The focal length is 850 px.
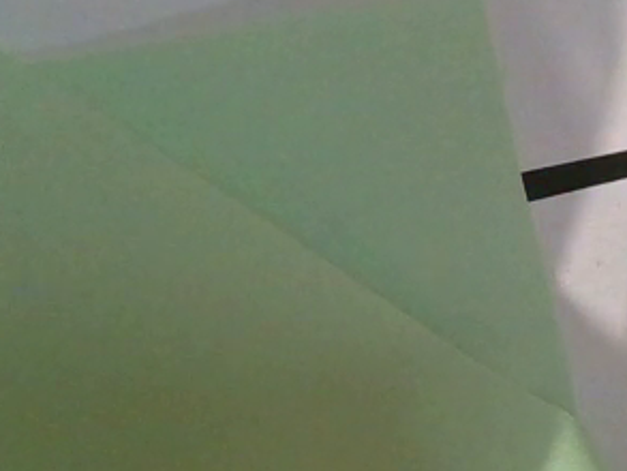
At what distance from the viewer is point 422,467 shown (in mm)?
93

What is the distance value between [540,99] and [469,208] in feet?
0.067

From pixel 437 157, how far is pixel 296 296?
0.026 meters

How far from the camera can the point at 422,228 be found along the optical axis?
98mm

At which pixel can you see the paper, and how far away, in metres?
(193, 313), 0.081 metres

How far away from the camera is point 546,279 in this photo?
10.9 centimetres

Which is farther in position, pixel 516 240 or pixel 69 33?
pixel 516 240

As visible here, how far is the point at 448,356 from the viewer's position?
0.317ft

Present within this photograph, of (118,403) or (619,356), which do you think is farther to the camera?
(619,356)

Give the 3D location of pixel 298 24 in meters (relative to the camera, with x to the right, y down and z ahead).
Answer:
(-0.001, -0.022, 0.091)

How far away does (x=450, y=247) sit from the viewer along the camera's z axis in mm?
100

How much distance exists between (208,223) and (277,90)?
17mm

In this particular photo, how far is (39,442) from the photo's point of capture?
0.073 m

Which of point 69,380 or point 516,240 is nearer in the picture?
point 69,380

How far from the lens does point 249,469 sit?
83 millimetres

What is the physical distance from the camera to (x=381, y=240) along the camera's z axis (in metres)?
0.095

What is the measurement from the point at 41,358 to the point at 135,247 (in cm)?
1.2

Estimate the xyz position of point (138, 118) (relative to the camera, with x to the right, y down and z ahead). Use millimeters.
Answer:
(-16, -11, 81)
